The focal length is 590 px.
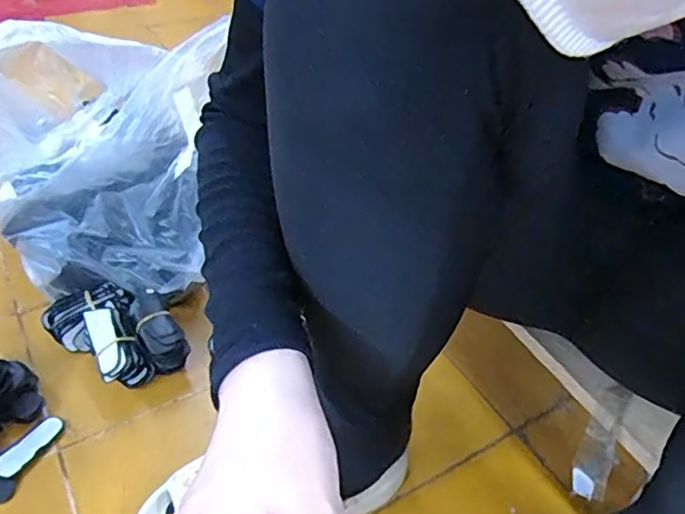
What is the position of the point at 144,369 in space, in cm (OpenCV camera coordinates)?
(-20.2, 11.5, 60.2)

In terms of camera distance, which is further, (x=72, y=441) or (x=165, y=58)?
(x=165, y=58)

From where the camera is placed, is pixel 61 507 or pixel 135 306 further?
pixel 135 306

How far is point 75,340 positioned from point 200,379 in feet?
0.460

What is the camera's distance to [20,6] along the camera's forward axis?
1390 millimetres

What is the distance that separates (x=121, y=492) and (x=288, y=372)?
35.7cm

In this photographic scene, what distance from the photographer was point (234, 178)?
34.9cm

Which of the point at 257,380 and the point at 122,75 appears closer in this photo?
the point at 257,380

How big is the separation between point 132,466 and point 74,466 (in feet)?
0.168

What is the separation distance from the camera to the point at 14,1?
139.7 centimetres

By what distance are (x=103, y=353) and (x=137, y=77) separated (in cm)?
29.8

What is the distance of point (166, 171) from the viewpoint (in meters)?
0.681

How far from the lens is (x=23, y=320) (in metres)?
0.670

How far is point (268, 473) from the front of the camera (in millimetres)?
220

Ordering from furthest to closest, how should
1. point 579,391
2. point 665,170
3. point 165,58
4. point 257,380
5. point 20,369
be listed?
1. point 165,58
2. point 20,369
3. point 579,391
4. point 665,170
5. point 257,380

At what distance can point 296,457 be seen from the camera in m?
0.227

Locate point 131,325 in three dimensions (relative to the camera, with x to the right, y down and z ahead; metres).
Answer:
(-0.217, 0.070, 0.610)

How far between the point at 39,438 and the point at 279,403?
0.427 metres

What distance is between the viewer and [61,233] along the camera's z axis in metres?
0.674

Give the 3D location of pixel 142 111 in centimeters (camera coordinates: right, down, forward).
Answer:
(-21.9, -15.9, 64.9)

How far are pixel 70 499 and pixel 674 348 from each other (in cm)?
50.7

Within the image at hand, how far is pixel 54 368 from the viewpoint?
2.047ft

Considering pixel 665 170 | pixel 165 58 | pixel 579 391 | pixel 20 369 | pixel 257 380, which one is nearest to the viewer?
pixel 257 380
